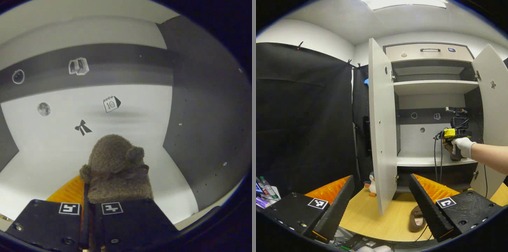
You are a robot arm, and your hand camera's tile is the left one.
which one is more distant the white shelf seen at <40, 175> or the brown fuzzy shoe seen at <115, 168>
The white shelf.
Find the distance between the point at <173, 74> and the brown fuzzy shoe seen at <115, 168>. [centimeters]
About 29.2 cm.
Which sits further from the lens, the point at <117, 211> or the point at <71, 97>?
The point at <71, 97>.
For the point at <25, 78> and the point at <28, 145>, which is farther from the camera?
The point at <28, 145>.
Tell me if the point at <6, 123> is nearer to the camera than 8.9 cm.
No.
